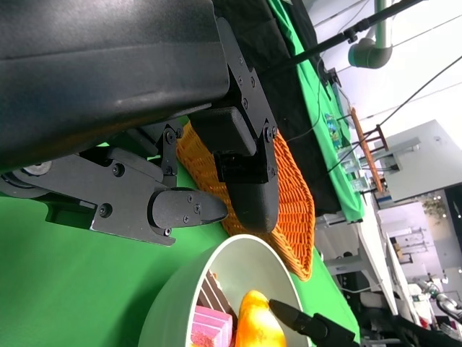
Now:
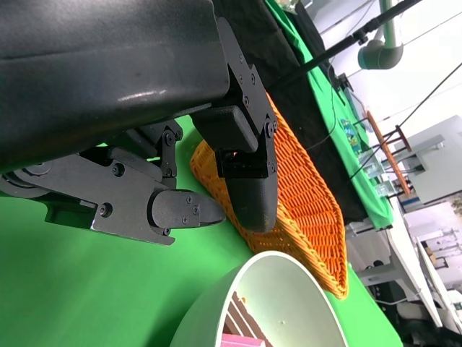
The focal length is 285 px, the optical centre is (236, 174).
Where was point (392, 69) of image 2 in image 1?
[379, 69]
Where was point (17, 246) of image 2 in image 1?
[6, 209]
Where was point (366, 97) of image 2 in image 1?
[352, 93]
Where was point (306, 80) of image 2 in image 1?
[295, 72]
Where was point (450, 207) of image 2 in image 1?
[421, 206]
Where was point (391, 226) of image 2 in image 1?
[362, 220]
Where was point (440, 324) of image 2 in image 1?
[396, 313]
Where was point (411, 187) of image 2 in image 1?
[386, 185]
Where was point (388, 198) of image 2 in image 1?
[362, 193]
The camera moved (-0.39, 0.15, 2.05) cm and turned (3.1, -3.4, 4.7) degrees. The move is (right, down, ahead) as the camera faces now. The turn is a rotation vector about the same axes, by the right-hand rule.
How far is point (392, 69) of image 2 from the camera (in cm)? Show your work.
Match in image 1: (379, 69)
Lens distortion: small
Without the rotation = (379, 69) rotated by (-3.1, 3.4, -4.7) degrees = (389, 71)
Disparity in x = 389 − 392 = -3 px, too small to triangulate
Depth by eye ≈ 165.9 cm
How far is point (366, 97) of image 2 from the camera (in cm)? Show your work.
Match in image 1: (352, 93)
Lens distortion: small
Without the rotation = (352, 93) rotated by (-3.1, 3.4, -4.7) degrees = (364, 98)
Disparity in x = 364 − 366 = -2 px, too small to triangulate
Depth by eye ≈ 176.8 cm
